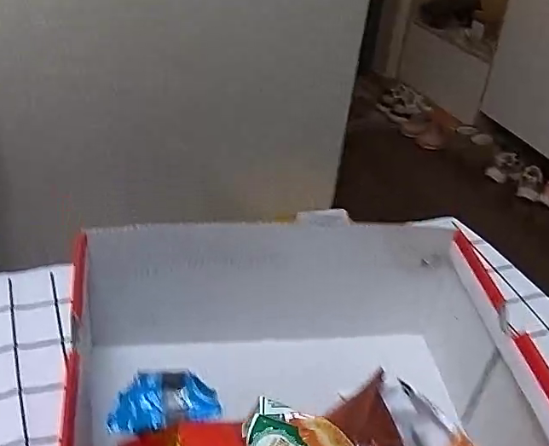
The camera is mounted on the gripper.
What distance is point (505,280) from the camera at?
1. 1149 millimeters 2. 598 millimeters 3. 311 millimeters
2. 598 millimeters
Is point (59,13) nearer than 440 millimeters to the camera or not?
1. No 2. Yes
1. No
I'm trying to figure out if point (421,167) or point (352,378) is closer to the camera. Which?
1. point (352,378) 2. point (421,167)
1. point (352,378)
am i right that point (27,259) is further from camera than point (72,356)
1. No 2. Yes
2. Yes
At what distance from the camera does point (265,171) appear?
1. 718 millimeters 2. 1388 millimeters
2. 1388 millimeters
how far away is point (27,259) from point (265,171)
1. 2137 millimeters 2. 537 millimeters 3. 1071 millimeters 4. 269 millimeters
2. 537 millimeters
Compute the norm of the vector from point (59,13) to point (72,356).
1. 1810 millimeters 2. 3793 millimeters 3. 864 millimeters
3. 864 millimeters
